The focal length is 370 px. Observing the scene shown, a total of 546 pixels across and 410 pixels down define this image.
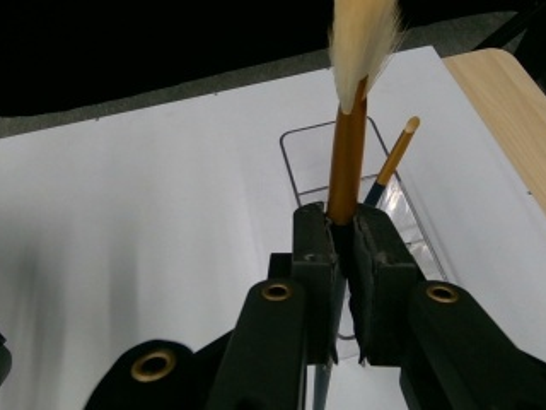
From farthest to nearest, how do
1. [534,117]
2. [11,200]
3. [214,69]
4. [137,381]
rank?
[214,69] → [534,117] → [11,200] → [137,381]

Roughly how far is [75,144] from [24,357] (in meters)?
0.197

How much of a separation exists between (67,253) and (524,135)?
1.488ft

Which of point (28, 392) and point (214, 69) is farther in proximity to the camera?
point (214, 69)

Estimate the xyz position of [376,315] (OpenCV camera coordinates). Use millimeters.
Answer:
(22, 23, 76)

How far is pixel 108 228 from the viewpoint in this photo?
331 millimetres

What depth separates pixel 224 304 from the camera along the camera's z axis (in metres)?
0.288

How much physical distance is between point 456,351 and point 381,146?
0.185m

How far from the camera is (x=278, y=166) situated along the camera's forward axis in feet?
1.139

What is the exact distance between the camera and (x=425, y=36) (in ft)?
4.510

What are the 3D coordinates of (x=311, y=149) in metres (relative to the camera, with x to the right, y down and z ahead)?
(0.025, -0.036, 0.238)

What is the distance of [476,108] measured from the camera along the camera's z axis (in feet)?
1.281

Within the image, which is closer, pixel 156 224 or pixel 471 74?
pixel 156 224

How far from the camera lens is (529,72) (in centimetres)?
127.0

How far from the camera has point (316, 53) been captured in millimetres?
1305

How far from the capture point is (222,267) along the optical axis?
304 mm

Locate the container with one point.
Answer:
(326, 142)

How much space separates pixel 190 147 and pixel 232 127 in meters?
0.047
